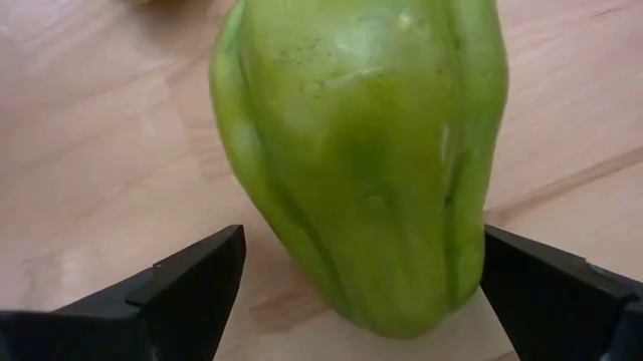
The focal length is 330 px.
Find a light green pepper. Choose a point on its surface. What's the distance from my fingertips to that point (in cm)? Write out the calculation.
Where the fingertips would meet: at (354, 240), depth ~ 11.0 cm
Light green pepper: at (362, 150), depth ~ 6.1 cm
Forward = object depth - fingertip depth = 6.1 - 11.0 = -4.9 cm
Right of the fingertips ~ -0.3 cm
Down from the fingertips ~ -2.5 cm
Distance = sqrt(forward**2 + right**2 + down**2) = sqrt((-4.9)**2 + (-0.3)**2 + (-2.5)**2) = 5.5 cm
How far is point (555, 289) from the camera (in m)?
0.069
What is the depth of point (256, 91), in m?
0.064
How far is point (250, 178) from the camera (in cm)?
7.3
